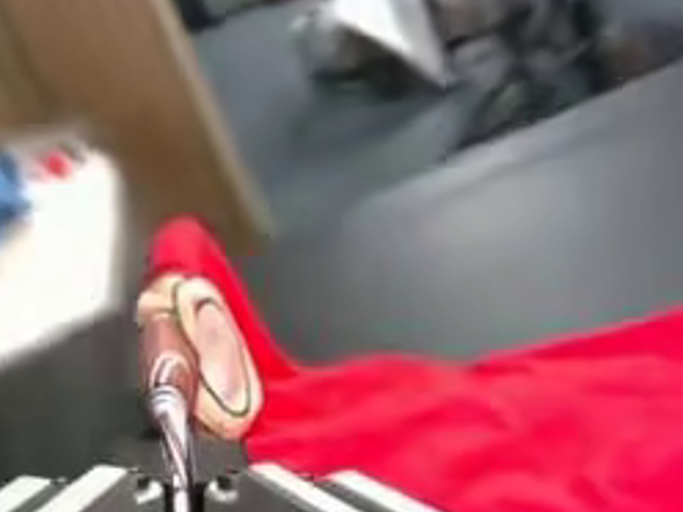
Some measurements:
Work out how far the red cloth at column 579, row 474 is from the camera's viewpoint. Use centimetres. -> 32.1 cm
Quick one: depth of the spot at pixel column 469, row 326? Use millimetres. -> 437 mm
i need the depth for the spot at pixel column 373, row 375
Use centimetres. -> 38.9 cm
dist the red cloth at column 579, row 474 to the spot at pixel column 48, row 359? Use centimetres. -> 35.5 cm
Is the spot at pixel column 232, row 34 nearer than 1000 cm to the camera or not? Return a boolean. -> True
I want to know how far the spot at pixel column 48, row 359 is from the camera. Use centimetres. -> 56.0 cm
